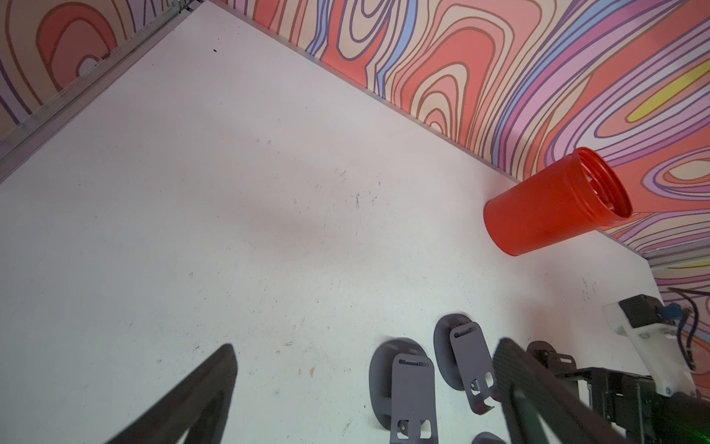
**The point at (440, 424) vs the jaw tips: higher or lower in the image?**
lower

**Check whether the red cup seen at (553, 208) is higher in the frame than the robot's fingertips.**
yes

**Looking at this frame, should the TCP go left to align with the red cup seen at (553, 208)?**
no

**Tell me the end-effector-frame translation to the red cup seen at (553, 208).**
right by 28.0 centimeters, down by 5.9 centimeters, forward by 25.8 centimeters

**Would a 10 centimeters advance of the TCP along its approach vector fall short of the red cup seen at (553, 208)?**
yes

